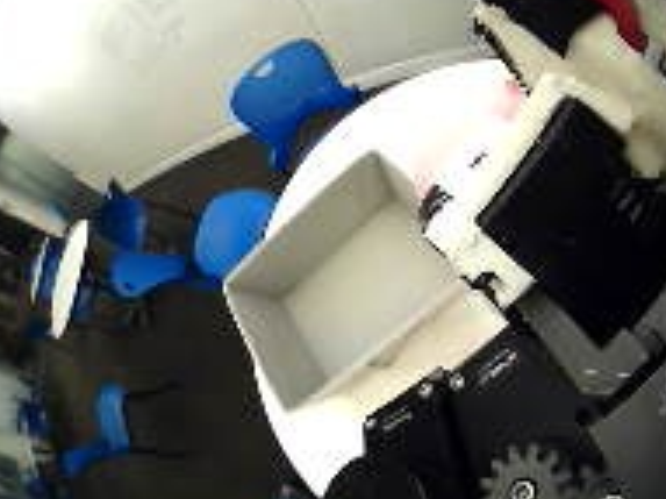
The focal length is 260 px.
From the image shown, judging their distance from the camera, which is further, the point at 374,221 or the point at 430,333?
the point at 374,221

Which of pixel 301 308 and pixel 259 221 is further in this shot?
pixel 259 221

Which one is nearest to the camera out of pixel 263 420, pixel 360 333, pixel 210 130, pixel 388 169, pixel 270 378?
pixel 270 378

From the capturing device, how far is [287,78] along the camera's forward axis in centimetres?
91.1

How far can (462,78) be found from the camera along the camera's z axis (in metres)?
0.521

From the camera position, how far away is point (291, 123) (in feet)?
3.278

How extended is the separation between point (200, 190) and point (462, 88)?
233.9 cm

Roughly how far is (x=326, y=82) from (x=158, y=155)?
8.075ft

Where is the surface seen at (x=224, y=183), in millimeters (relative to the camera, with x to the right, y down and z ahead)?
(-931, -550, 2110)

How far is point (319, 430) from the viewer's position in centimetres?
42.4

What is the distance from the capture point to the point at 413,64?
1509 mm

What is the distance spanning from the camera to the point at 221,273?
1.108 m

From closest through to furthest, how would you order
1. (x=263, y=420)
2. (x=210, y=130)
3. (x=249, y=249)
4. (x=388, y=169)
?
(x=388, y=169)
(x=249, y=249)
(x=263, y=420)
(x=210, y=130)

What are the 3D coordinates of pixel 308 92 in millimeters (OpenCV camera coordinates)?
(-107, -637, 953)

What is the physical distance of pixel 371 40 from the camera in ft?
4.502

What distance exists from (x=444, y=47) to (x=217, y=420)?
9.394 feet

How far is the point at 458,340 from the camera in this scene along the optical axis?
37.7cm

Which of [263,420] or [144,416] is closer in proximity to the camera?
[263,420]

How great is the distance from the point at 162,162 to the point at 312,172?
111.42 inches

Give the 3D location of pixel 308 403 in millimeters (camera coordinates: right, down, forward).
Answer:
(-31, 188, 298)

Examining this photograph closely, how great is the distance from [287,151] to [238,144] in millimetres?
1461

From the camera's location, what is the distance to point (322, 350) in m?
0.463

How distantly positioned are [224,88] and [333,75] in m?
1.314
